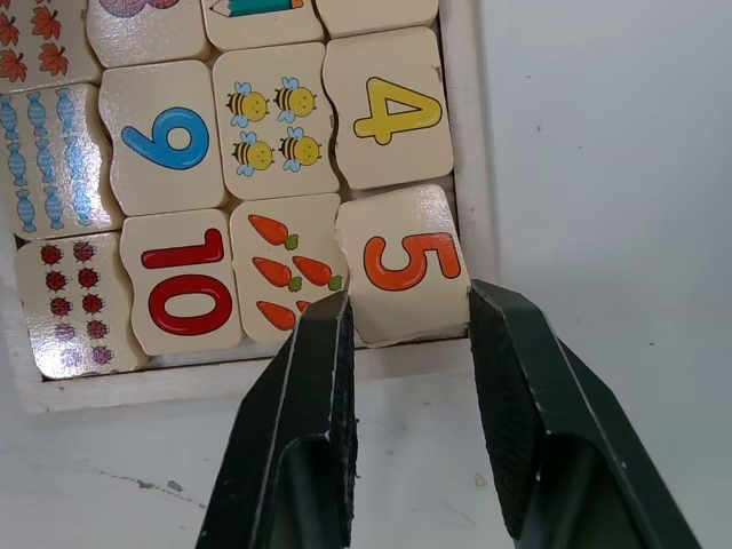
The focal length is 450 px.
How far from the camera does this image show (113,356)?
11.5 centimetres

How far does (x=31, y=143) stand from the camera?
0.357 feet

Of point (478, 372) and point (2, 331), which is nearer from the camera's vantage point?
point (478, 372)

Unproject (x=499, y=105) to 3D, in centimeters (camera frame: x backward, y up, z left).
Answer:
(-10.6, 4.0, -3.3)

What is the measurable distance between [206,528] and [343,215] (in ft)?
0.23

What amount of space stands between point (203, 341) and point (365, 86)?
7.5 cm

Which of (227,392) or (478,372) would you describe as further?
(227,392)

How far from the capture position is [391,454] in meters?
0.12

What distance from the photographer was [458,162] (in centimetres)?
10.8

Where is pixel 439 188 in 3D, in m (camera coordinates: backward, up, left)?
(-0.106, 0.020, -0.018)

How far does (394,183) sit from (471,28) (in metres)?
0.04

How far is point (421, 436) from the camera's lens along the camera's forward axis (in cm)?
11.6

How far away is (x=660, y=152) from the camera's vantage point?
0.352 ft

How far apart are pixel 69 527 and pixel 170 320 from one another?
71mm

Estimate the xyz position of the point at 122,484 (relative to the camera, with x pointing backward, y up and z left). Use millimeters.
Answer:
(-122, -60, 67)

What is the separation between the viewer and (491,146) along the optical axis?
4.23 inches

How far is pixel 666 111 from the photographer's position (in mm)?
106

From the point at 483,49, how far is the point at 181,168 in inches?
3.09

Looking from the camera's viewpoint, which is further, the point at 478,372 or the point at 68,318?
the point at 68,318

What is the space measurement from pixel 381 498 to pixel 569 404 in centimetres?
7.5

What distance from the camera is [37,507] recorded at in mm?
124
